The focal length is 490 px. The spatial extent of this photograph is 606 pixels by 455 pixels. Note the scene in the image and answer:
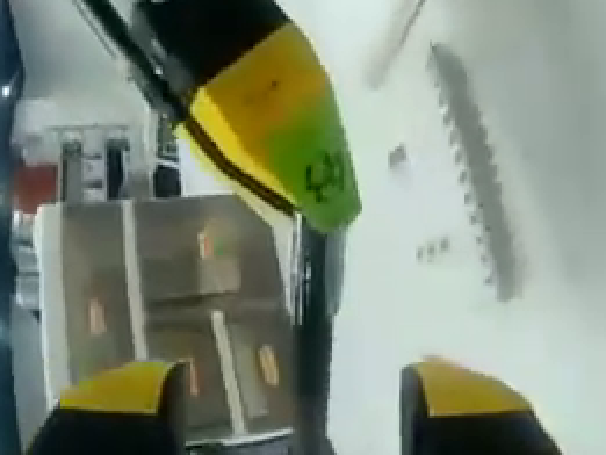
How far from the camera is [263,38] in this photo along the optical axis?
0.092m

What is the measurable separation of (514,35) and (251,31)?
118 millimetres

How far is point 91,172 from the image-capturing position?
5352mm

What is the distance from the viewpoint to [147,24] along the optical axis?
0.088 metres

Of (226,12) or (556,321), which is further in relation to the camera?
(556,321)

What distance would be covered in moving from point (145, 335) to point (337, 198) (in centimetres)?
33.1

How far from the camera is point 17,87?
5.136 meters

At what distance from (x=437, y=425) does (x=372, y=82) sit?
0.202 meters

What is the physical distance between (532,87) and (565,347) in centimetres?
9.6

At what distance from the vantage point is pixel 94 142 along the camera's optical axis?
5398mm

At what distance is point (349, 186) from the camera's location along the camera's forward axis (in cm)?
11.2

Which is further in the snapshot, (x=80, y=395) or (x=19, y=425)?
(x=19, y=425)

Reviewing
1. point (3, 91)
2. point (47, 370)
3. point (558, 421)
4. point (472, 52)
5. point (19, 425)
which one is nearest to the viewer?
point (558, 421)

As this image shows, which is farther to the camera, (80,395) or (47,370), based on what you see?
(47,370)

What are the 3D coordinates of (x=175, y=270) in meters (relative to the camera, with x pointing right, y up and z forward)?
(-0.112, -0.040, 0.426)

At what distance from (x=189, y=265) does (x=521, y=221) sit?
31.9 cm

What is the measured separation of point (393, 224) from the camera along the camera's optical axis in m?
0.250

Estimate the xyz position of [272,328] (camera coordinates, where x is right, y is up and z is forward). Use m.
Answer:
(-0.026, -0.090, 0.429)

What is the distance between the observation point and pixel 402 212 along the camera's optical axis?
23.9 cm

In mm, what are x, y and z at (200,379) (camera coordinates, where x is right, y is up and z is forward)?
(-84, -130, 393)

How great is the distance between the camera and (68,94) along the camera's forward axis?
539.0cm

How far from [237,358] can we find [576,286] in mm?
311

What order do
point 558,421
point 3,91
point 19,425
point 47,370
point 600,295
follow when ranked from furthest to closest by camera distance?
1. point 3,91
2. point 19,425
3. point 47,370
4. point 558,421
5. point 600,295
